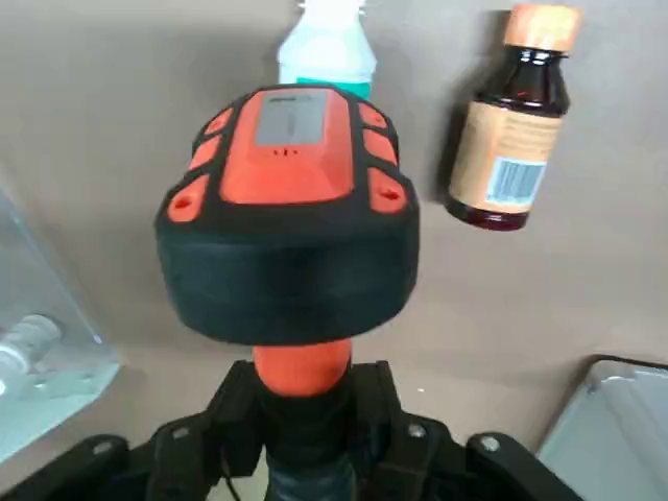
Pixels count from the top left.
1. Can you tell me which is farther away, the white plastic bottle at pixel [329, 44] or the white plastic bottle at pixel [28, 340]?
The white plastic bottle at pixel [28, 340] is further away.
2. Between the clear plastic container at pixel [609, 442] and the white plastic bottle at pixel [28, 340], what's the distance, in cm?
About 41.3 centimetres, straight-line.
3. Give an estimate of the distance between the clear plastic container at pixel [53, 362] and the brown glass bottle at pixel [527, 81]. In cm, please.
Estimated: 39.1 centimetres.
